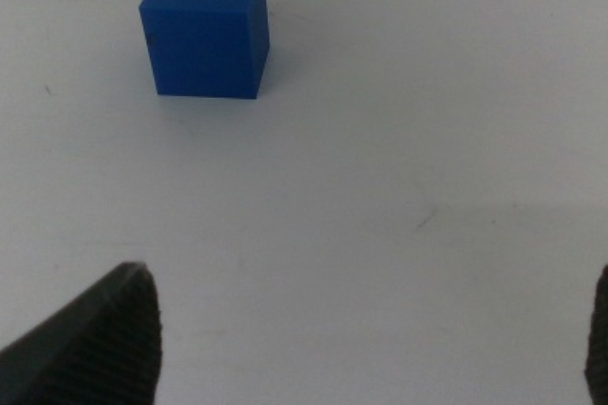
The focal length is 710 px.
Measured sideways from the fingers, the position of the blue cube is 7.1 centimetres left.
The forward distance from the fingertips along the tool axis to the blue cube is 23.2 centimetres.
